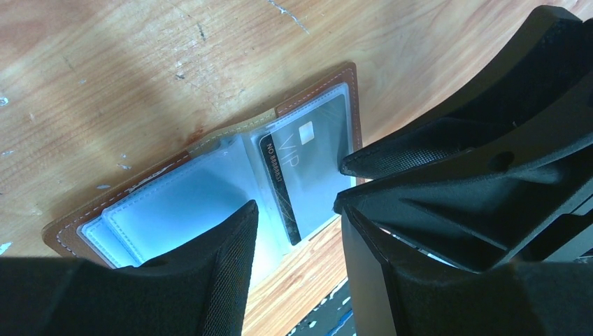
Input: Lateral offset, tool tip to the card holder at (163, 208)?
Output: 5.5 cm left
